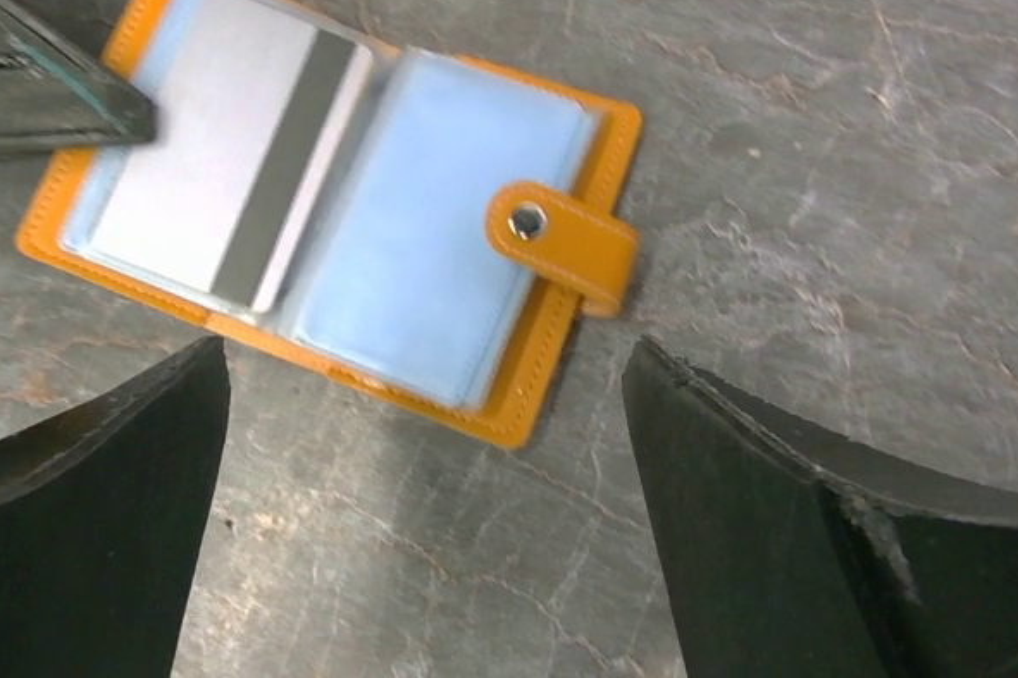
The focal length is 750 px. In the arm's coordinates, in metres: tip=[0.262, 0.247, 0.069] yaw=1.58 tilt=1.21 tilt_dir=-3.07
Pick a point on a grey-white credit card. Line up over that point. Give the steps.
Grey-white credit card: pixel (252, 74)
Going straight down, the gripper lands at: (460, 388)
Offset right in the image ≈ -0.059 m
Offset up in the image ≈ 0.092 m
Image right, in the arm's axes = (cos(yaw), sin(yaw)) = (cos(1.58), sin(1.58)) = (-0.009, 1.000)
Image up, in the arm's axes = (-sin(yaw), cos(yaw)) = (-1.000, -0.009)
Move = offset right × image right + offset up × image up = -0.059 × (-0.009, 1.000) + 0.092 × (-1.000, -0.009) = (-0.091, -0.060) m
Target = tip + move = (0.262, 0.247) + (-0.091, -0.060) = (0.171, 0.187) m
Length of the move = √((-0.091)² + (-0.060)²) = 0.109 m
Lined up before the move (within 0.02 m)? 0.109 ≥ 0.02, so no
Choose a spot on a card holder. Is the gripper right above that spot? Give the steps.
Card holder: pixel (434, 289)
Going straight down, the gripper lands at: (460, 388)
Offset right in the image ≈ -0.007 m
Offset up in the image ≈ 0.027 m
Image right, in the arm's axes = (cos(yaw), sin(yaw)) = (cos(1.58), sin(1.58)) = (-0.009, 1.000)
Image up, in the arm's axes = (-sin(yaw), cos(yaw)) = (-1.000, -0.009)
Move = offset right × image right + offset up × image up = -0.007 × (-0.009, 1.000) + 0.027 × (-1.000, -0.009) = (-0.027, -0.007) m
Target = tip + move = (0.262, 0.247) + (-0.027, -0.007) = (0.235, 0.240) m
Length of the move = √((-0.027)² + (-0.007)²) = 0.028 m
Lined up (within 0.02 m)? 0.028 ≥ 0.02, so no
